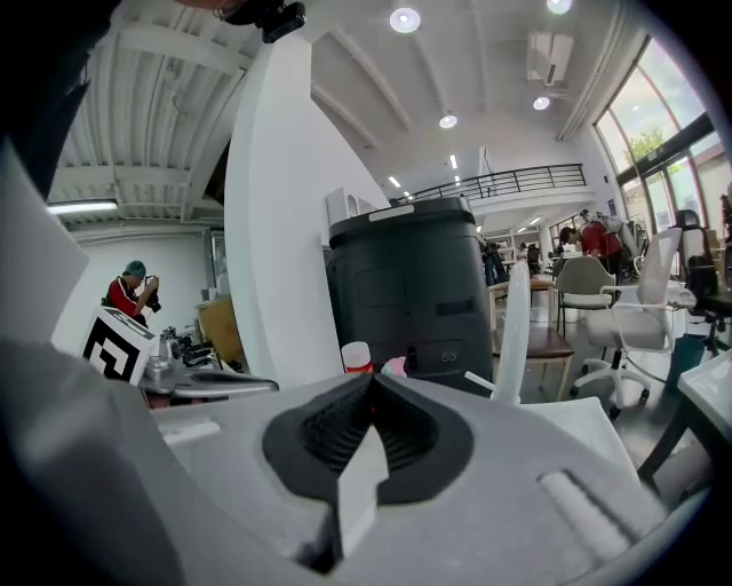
### Of the spot at <277, 263> and the spray bottle at <395, 367>, which lies nearer to the camera?
The spray bottle at <395, 367>

### Report the depth value at the spot at <280, 188>.
42.4 cm

### distance camera the spot at <490, 212>
402.9 cm

### If I'm looking through this camera, how far away is the spot at <480, 374>?
49.8 cm

### For this image, is the spot at <211, 315> less than 40 cm away from the camera?
No

### Can you tell how far the spot at <367, 341> is from the camera?
59.0 cm

